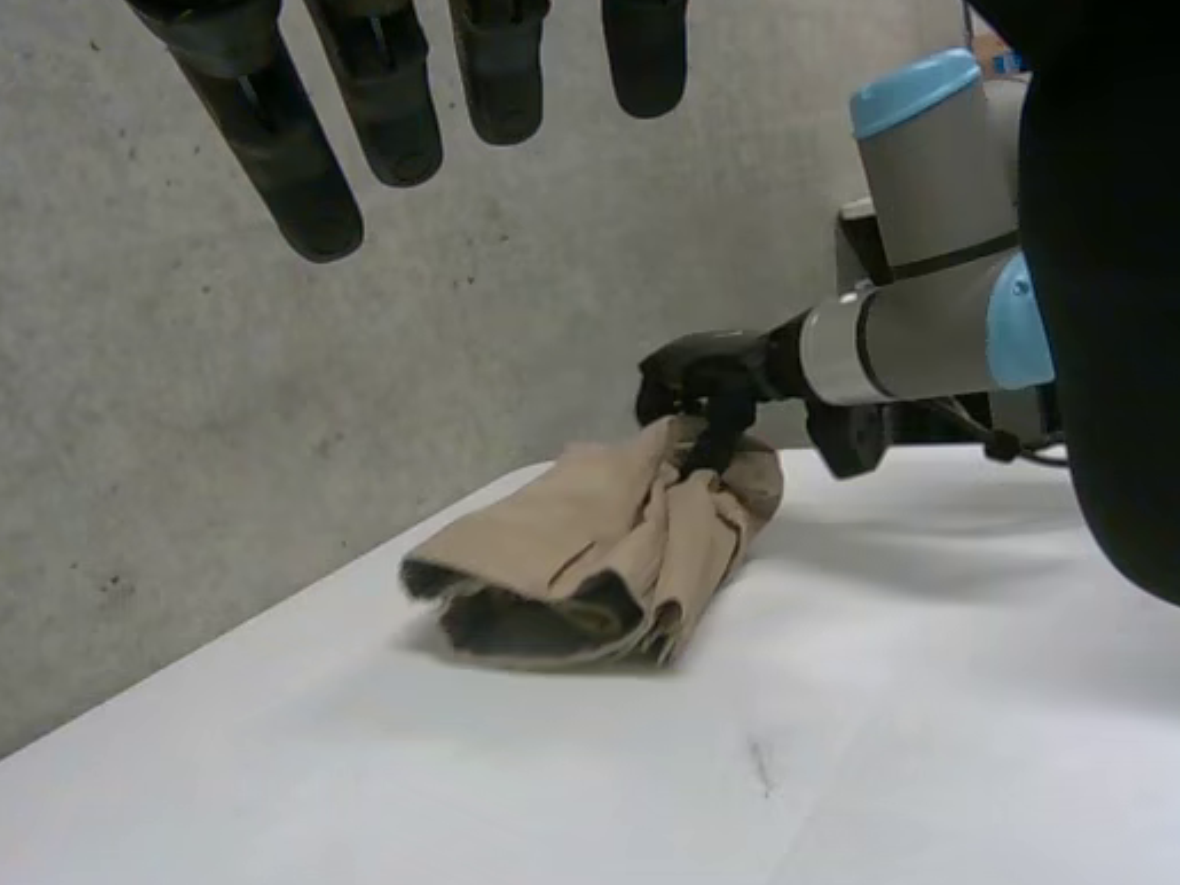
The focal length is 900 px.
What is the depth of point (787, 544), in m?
0.630
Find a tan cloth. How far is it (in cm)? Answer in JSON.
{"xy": [548, 562], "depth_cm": 53.6}
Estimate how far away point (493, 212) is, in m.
0.979
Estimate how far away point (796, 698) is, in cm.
44.7
